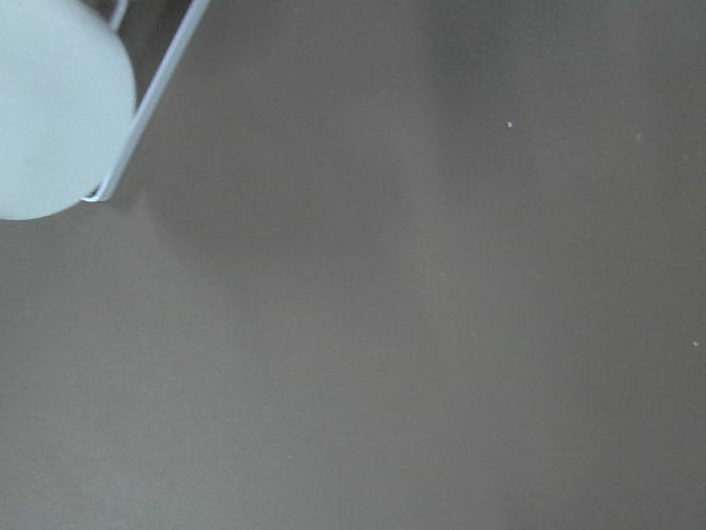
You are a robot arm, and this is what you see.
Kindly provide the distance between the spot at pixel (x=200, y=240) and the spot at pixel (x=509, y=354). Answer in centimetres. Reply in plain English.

Roughly 16.0 centimetres in a straight line.

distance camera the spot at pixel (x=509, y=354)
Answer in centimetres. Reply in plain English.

30.3 centimetres.

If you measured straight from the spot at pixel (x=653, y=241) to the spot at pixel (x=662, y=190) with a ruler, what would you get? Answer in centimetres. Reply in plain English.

Roughly 2.5 centimetres in a straight line.

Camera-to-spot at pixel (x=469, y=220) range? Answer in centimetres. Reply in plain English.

29.6 centimetres, roughly.

